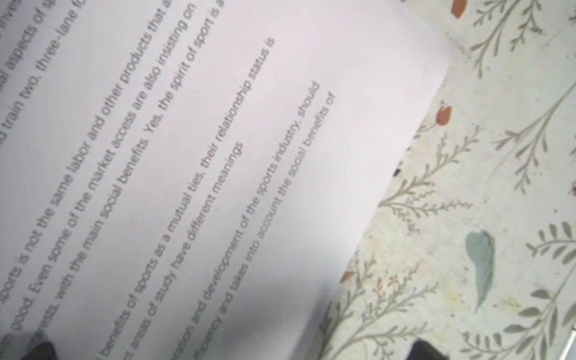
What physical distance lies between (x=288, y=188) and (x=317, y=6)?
0.05 metres

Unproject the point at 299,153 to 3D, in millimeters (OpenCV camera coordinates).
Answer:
(3, -8, 114)

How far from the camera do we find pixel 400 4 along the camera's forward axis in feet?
0.40

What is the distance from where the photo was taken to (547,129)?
0.15 meters

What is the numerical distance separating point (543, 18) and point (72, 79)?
16.7 centimetres

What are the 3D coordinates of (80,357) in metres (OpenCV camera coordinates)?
(-0.059, 0.047, 0.093)

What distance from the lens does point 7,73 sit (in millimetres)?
79

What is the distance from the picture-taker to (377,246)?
5.04 inches

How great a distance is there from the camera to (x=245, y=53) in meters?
0.10

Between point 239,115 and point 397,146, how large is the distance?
5.6 centimetres

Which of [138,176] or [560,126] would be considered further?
[560,126]

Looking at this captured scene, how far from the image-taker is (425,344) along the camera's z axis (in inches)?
3.89

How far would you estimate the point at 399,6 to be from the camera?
4.84 inches

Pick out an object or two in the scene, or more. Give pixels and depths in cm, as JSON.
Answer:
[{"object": "loose file", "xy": [109, 92], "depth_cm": 9.0}]

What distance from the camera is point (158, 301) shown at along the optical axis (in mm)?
100

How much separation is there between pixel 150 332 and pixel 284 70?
0.08 metres

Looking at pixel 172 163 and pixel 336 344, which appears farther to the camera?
pixel 336 344
